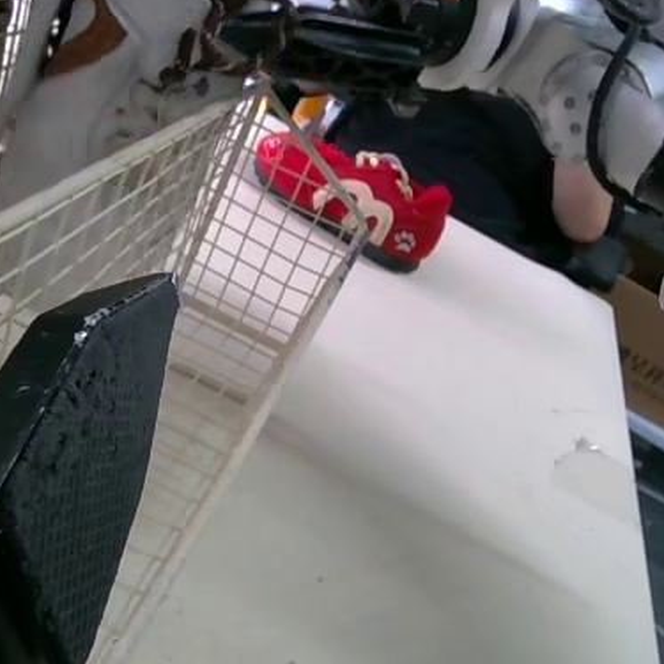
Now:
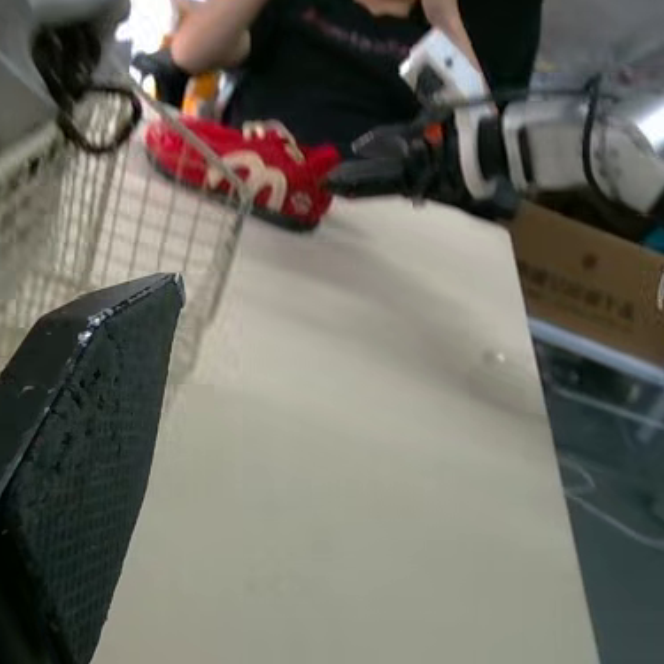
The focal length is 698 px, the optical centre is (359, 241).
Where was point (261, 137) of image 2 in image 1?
[373, 167]
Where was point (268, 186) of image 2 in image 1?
[373, 218]
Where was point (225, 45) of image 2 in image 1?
hidden
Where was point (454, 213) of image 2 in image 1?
[555, 277]
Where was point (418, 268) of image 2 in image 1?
[516, 331]
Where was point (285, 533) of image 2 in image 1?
[352, 608]
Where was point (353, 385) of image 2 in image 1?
[438, 449]
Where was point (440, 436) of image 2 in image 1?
[524, 524]
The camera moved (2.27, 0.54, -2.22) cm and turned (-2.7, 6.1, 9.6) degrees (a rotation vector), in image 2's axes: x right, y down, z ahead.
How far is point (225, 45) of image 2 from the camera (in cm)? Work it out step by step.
In image 1: hidden, so can't triangulate
Depth by eye ≈ 109.5 cm
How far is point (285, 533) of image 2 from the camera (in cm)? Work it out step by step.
In image 1: (352, 608)
Lens distortion: small
With the camera's turn undone = (352, 608) rotated by (2.7, -6.1, -9.6) degrees = (336, 570)
Shift in x = 336 - 285 = 51 px
Pixels from centre = 336 - 359 = -23 px
Depth = (focal length * move right - pixels from centre * move ahead) / shift = (698 * 2.27 - (-23) * (-2.22)) / 51 = (1584.46 - 51.06) / 51 = 1533.4 / 51 = 30.1 cm
